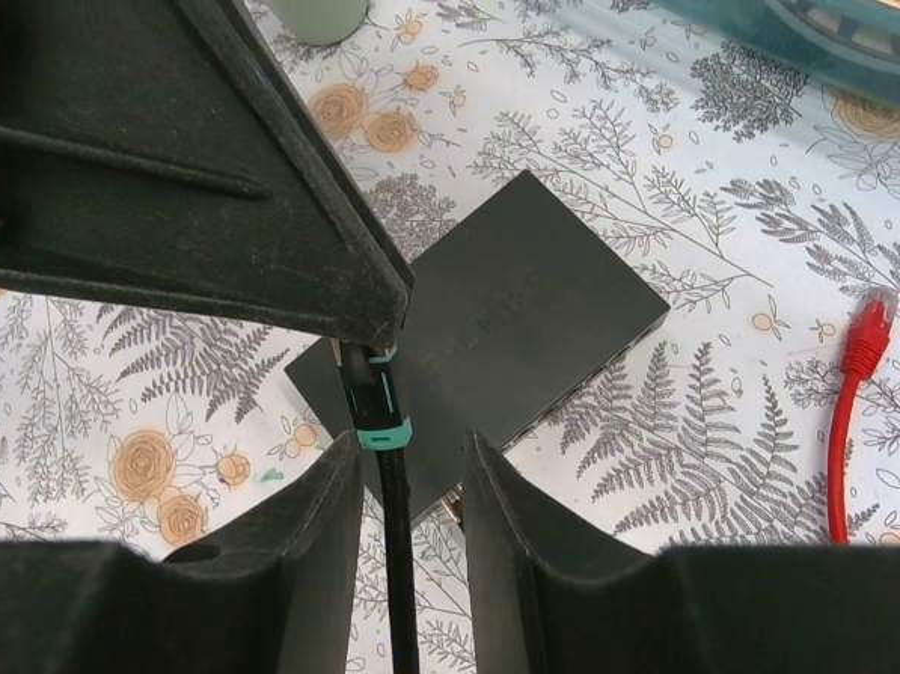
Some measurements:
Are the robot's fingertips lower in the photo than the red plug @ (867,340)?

yes

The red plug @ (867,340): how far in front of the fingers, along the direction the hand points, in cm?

approx. 9.2 cm

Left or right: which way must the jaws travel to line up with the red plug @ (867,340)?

right

